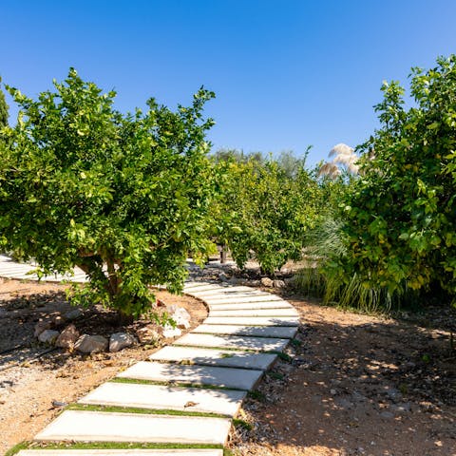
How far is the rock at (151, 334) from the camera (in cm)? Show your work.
Opposite edges: (136, 335), (161, 335)
Actual size ≈ 35.0 cm
Size in pixels = 161 - 136 = 25 px
Focal length ≈ 370 px
Depth = focal length · actual size / size in pixels = 370 · 35.0 / 25 = 518.0 cm
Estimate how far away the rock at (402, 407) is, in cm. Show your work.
Opposite edges: (392, 407), (410, 407)
Actual size ≈ 16.3 cm
Size in pixels = 410 - 392 = 18 px
Depth = focal length · actual size / size in pixels = 370 · 16.3 / 18 = 335.1 cm
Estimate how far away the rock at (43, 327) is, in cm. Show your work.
Opposite edges: (33, 334), (51, 321)
Actual size ≈ 32.0 cm
Size in pixels = √((51 - 33)² + (334 - 321)²) = 22 px
Depth = focal length · actual size / size in pixels = 370 · 32.0 / 22 = 538.2 cm
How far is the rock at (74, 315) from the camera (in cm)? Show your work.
Opposite edges: (63, 318), (82, 311)
Actual size ≈ 32.7 cm
Size in pixels = √((82 - 63)² + (318 - 311)²) = 20 px
Depth = focal length · actual size / size in pixels = 370 · 32.7 / 20 = 605.0 cm
